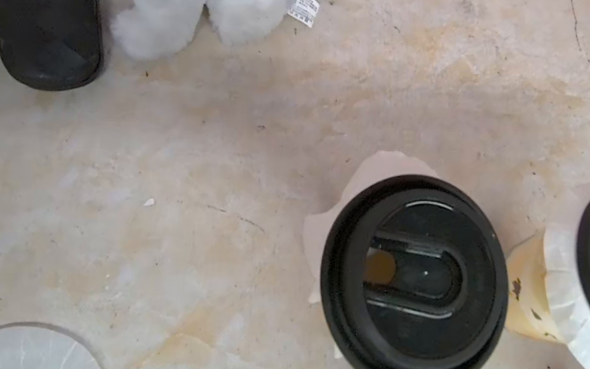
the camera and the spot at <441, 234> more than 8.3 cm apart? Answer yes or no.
yes

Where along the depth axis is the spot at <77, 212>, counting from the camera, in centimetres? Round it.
38 cm

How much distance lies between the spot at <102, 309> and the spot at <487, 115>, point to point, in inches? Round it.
14 in

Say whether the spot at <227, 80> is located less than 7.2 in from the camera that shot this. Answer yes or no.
no

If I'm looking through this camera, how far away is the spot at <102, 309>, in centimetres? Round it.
36 cm

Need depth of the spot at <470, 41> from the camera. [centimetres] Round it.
43 cm

